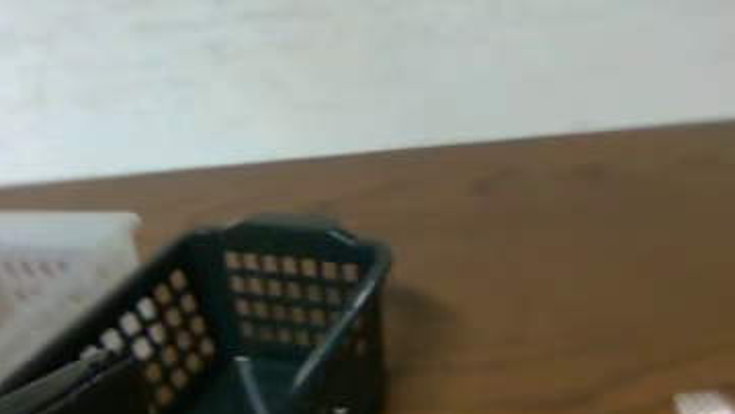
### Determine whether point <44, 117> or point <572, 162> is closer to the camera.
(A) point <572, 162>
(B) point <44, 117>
A

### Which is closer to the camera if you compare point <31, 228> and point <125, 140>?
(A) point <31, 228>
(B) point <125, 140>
A

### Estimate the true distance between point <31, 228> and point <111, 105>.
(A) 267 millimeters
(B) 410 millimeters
A

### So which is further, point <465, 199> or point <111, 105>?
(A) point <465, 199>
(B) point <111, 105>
B

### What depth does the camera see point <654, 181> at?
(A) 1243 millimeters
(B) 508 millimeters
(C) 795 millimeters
B

